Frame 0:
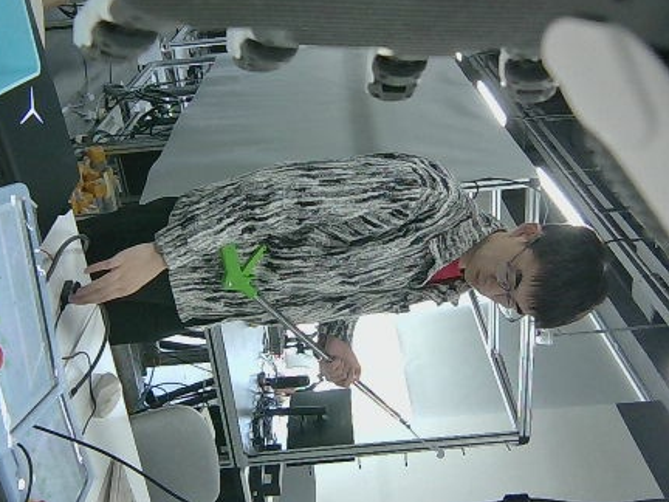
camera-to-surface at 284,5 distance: 0.1m.
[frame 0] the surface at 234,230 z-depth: 1.7m.
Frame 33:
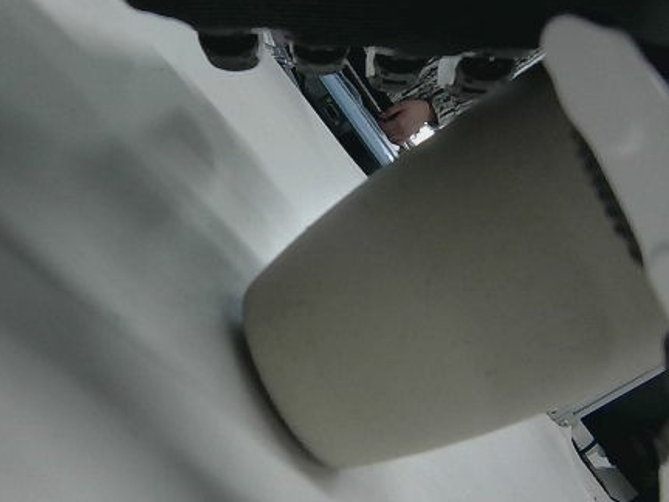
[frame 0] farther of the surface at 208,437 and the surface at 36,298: The surface at 208,437.
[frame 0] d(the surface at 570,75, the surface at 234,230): 1.7m.
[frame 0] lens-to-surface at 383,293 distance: 1.9m.
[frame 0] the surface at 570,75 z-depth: 0.1m.
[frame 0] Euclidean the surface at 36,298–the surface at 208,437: 0.9m.
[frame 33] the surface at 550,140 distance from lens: 0.1m.
